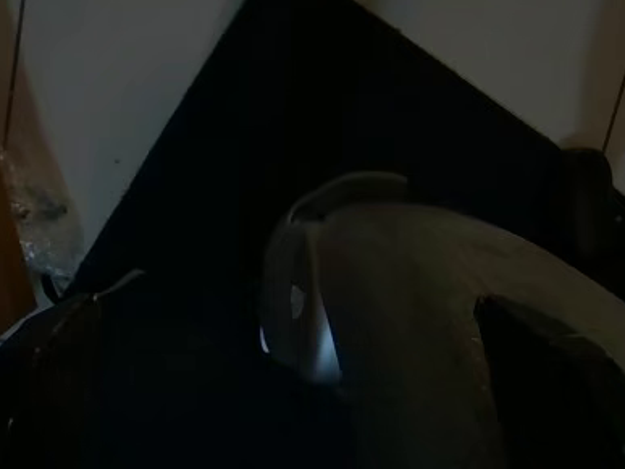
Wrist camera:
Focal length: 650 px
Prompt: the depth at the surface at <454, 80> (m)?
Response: Roughly 0.662 metres.

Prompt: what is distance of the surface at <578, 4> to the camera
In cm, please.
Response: Roughly 68.6 centimetres.

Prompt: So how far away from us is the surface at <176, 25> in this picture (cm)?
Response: Roughly 60.4 centimetres.

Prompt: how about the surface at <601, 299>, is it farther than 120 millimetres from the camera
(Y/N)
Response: Y.

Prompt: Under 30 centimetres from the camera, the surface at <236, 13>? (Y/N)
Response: N.

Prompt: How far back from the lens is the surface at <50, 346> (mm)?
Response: Roughly 84 millimetres.

